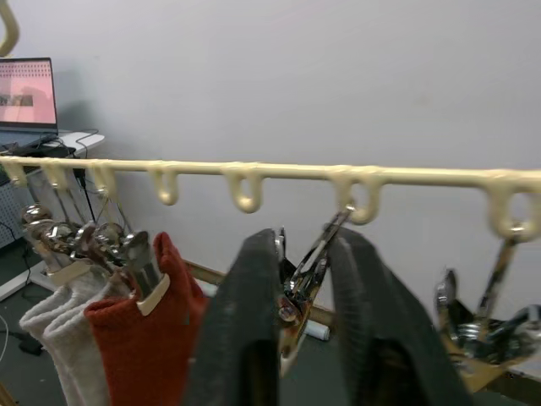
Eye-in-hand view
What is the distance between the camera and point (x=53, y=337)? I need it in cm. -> roughly 17.4 centimeters
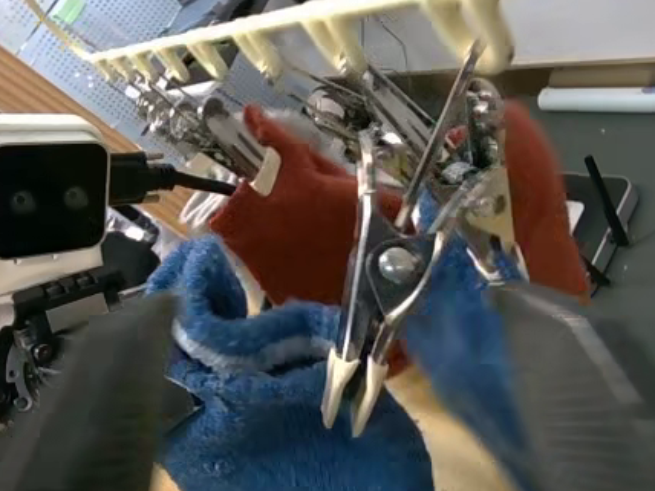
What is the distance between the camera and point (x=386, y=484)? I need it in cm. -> roughly 14.2 centimeters
